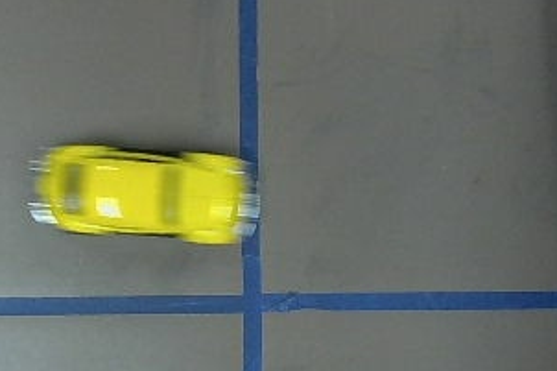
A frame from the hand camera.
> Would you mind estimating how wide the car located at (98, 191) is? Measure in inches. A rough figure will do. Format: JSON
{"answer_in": 2}
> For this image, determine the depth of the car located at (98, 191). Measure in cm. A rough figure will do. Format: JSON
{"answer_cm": 45}
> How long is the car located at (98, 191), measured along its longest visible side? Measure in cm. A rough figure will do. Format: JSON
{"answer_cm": 12}
